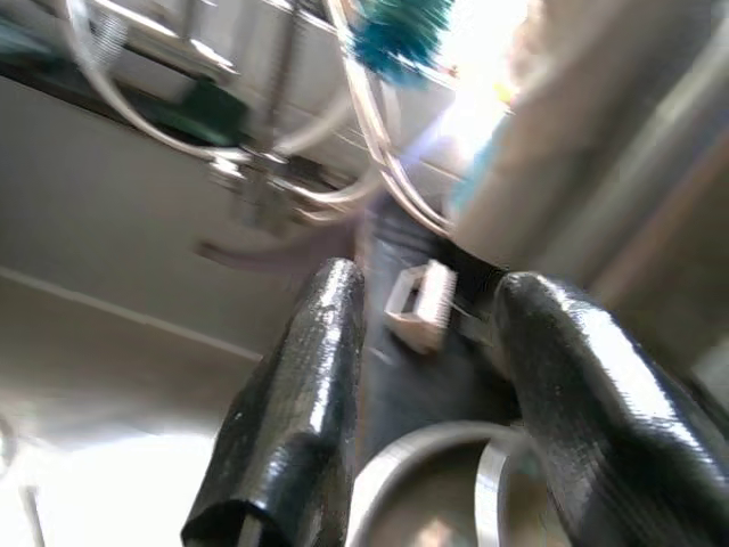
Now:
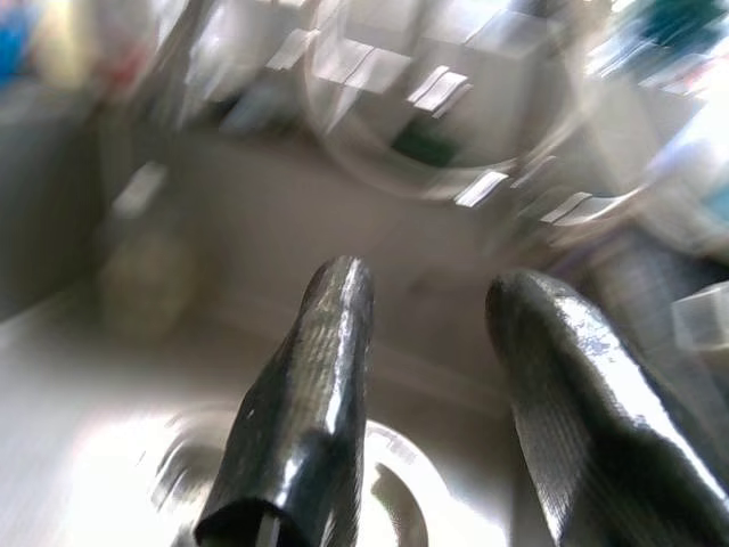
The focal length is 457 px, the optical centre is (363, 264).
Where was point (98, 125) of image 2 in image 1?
out of view
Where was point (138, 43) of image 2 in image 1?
out of view
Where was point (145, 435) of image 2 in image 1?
out of view
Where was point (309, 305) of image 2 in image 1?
on the gripper
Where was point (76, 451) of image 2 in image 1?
out of view
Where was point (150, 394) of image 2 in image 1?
out of view
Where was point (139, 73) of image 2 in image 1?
out of view
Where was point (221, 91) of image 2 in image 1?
out of view
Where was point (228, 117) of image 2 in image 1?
out of view
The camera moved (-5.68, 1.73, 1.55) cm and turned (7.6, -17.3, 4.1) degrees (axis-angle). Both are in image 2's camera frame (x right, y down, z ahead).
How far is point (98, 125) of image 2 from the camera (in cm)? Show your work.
In image 1: out of view, so can't triangulate
Estimated depth: about 48.7 cm
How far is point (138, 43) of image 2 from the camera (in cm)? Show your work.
In image 1: out of view, so can't triangulate
Estimated depth: about 46.5 cm
